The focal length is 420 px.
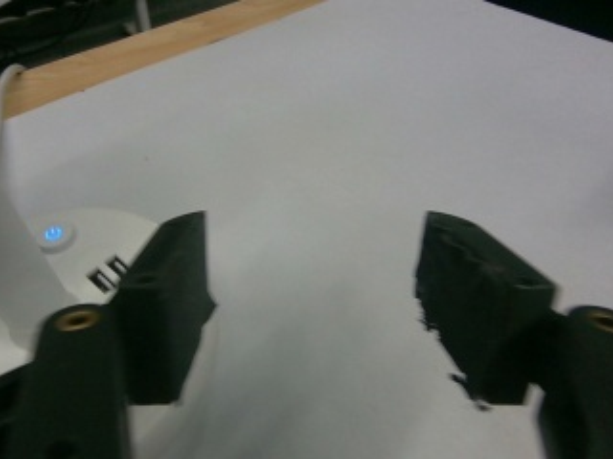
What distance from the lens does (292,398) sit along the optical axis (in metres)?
0.163

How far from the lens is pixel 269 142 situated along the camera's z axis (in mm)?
268

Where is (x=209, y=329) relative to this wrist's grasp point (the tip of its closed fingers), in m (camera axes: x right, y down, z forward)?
(-0.042, 0.034, 0.057)

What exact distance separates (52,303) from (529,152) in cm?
28.5

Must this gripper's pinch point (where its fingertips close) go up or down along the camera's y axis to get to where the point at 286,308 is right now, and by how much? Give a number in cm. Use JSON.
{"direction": "down", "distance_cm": 2.9}

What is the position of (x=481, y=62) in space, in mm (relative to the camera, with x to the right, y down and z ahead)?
(147, -142, 362)

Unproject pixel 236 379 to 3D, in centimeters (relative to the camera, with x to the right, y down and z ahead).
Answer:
(-2.8, 6.0, 16.5)

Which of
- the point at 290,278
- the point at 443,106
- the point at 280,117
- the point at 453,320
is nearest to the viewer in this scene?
the point at 453,320

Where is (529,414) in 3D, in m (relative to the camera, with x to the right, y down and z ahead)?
(0.087, 0.072, 0.168)

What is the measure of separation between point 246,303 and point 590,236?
190mm

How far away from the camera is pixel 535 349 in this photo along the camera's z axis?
0.259 feet

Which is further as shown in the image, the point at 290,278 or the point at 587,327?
the point at 290,278

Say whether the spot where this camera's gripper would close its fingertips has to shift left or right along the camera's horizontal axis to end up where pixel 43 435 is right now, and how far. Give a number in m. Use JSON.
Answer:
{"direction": "left", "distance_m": 0.032}

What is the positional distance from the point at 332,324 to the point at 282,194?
0.085 meters

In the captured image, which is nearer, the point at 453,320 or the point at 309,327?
the point at 453,320

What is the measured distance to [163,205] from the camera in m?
0.223

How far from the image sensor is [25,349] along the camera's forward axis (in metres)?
0.135

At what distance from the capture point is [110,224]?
17.4cm

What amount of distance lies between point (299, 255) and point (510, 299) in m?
0.139

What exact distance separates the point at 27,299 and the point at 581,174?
0.992ft

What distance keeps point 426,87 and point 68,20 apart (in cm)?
202.9

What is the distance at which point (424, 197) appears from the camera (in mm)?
246

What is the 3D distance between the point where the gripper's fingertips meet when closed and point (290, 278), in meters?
0.088

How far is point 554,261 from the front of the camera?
0.222 metres

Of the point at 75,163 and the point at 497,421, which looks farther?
the point at 75,163

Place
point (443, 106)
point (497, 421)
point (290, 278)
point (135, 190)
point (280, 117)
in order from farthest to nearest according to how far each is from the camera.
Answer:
point (443, 106), point (280, 117), point (135, 190), point (290, 278), point (497, 421)

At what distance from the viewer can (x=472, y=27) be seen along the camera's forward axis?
0.406 metres
